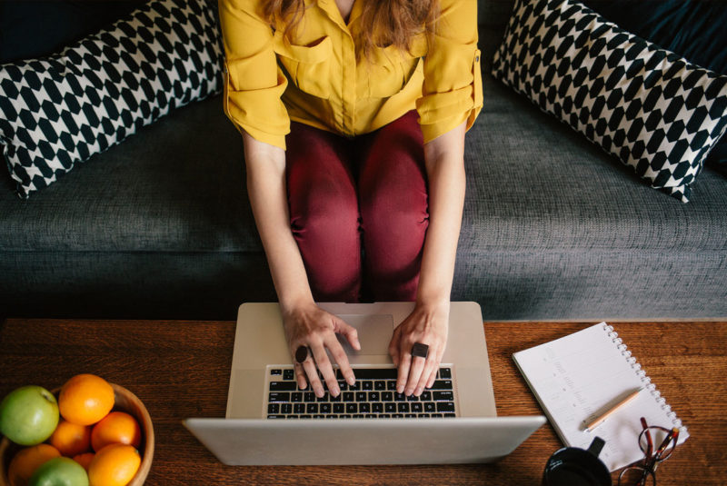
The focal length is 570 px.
Q: How far does the camera sit from the spiral notebook?
Options: 46.6 centimetres | 78.1 centimetres
A: 78.1 centimetres
Q: please estimate depth for the laptop keyboard
Options: 76.4 centimetres | 44.6 centimetres
A: 76.4 centimetres
Q: will need to grip the orange fruit at (85, 399), how wide is it
Options: 6.6 centimetres | 9.9 centimetres
A: 6.6 centimetres
Q: The spiral notebook: how wide?
Options: 14.9 centimetres | 61.6 centimetres | 24.0 centimetres | 38.4 centimetres
A: 14.9 centimetres
Q: length the laptop keyboard please
Options: 12.5 centimetres | 24.5 centimetres
A: 24.5 centimetres
Q: Roughly how long would you say the spiral notebook is?
Options: 37.6 centimetres | 15.0 centimetres | 23.7 centimetres
A: 23.7 centimetres
Q: Camera distance of the silver laptop?
Options: 160.1 centimetres | 75.8 centimetres
A: 75.8 centimetres
Q: length the silver laptop please
Options: 70.4 centimetres | 47.2 centimetres
A: 47.2 centimetres
